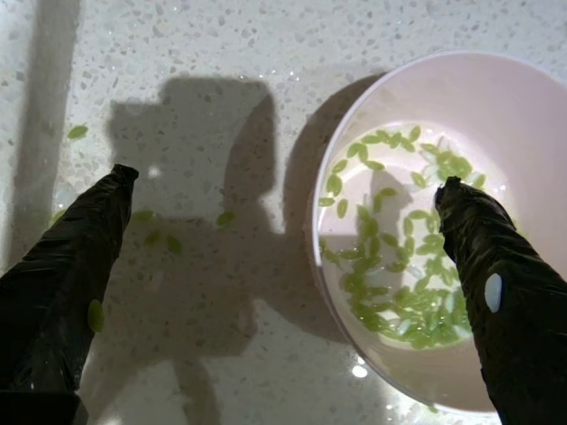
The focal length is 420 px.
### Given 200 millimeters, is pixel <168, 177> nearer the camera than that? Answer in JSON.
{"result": true}

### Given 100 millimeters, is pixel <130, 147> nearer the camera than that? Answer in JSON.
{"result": false}

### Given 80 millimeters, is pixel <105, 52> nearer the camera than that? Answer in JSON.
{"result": false}

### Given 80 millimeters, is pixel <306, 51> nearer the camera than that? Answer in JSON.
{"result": false}

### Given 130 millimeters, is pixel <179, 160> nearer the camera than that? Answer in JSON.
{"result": false}

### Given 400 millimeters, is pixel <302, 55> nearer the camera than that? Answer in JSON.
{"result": true}

